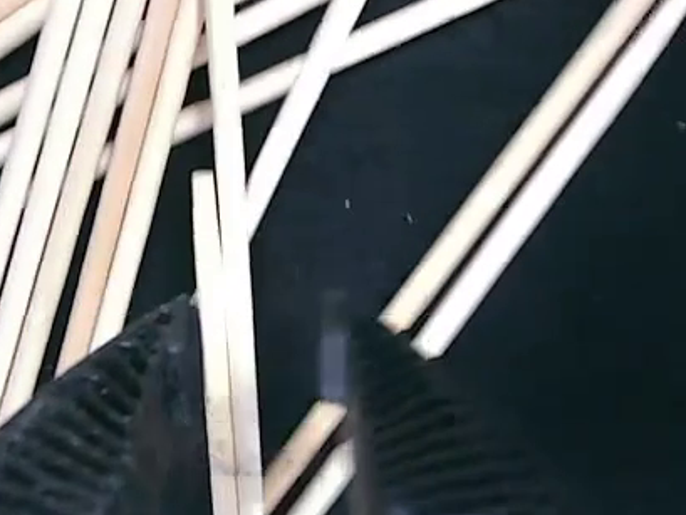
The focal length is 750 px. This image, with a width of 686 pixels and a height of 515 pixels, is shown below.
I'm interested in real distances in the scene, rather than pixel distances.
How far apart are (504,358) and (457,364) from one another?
0.44 inches

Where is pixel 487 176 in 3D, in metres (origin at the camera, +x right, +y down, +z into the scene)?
(0.032, -0.018, 0.169)

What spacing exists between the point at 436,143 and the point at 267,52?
42 mm

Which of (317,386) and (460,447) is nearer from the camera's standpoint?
(460,447)

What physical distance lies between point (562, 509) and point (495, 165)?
0.094 meters

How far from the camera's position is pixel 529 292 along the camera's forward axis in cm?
17.7

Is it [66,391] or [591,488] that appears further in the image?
[591,488]

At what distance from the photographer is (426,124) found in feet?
0.545

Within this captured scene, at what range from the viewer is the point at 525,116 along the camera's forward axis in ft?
0.555

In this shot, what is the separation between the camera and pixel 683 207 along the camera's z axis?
0.588 ft

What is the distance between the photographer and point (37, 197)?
15.2 centimetres

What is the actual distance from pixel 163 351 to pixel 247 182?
54mm

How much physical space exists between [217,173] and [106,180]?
0.93 inches

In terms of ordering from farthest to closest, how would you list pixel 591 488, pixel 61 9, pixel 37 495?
pixel 591 488
pixel 61 9
pixel 37 495

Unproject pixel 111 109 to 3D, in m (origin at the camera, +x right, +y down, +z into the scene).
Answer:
(-0.048, -0.031, 0.153)

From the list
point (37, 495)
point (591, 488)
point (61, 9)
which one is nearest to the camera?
point (37, 495)

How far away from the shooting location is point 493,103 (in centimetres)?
16.8

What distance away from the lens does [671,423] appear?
189 millimetres

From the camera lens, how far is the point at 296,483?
176 millimetres

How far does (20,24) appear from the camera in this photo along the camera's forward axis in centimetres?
14.8

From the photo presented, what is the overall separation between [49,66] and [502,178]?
0.099 meters

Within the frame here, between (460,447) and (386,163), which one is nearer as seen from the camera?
(460,447)

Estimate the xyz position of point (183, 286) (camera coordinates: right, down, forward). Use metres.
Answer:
(-0.035, 0.006, 0.165)
